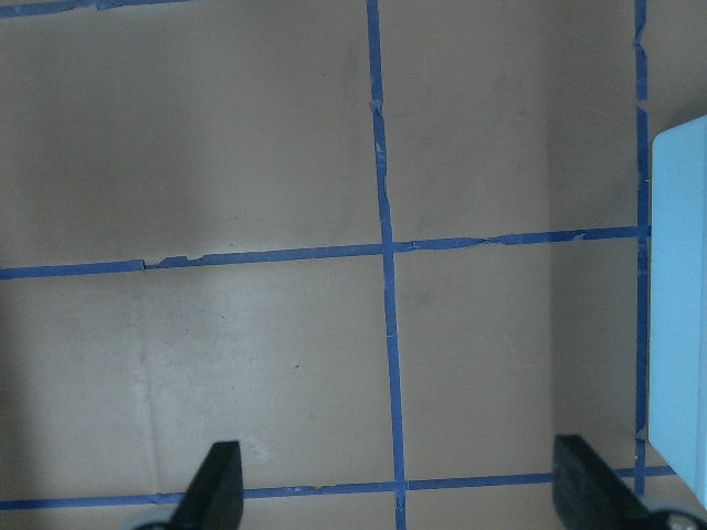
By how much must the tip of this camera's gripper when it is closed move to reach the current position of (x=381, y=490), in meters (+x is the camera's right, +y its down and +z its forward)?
(0.014, 0.170, 0.358)

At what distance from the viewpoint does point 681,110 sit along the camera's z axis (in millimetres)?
462

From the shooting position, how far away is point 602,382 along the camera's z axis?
49.8cm

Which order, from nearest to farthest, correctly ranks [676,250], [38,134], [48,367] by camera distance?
1. [676,250]
2. [38,134]
3. [48,367]

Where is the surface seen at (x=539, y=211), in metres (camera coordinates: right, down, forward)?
(0.170, -0.050, 0.476)

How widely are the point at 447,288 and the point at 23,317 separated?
0.41 m

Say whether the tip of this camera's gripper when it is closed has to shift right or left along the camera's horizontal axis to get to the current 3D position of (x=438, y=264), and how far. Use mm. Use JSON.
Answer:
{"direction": "right", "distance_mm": 66}

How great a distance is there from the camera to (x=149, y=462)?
518mm

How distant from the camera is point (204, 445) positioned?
514 mm

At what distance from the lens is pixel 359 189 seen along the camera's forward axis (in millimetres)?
477

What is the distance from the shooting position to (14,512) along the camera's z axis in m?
0.53

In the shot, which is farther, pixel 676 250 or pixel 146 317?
pixel 146 317

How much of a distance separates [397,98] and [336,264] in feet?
0.53

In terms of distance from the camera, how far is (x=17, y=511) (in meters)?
0.53

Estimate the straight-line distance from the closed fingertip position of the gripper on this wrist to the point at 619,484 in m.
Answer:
0.07

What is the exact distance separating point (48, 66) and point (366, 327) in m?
0.38

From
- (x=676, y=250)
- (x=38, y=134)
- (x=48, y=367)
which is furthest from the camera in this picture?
(x=48, y=367)

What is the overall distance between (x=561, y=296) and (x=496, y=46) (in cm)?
23.7

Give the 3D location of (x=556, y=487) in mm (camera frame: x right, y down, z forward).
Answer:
(56, 62, 143)

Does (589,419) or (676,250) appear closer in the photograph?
(676,250)

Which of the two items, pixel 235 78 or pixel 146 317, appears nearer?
pixel 235 78

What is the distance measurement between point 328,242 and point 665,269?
1.002 feet

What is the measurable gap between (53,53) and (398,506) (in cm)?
54.3

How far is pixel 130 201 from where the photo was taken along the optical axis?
0.48 m

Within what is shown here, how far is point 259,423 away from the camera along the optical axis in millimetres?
510

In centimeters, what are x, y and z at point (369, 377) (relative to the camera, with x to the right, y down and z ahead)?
(1.3, 10.9, 50.2)

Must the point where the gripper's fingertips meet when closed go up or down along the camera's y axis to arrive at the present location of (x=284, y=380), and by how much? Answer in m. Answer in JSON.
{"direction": "down", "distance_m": 0.055}
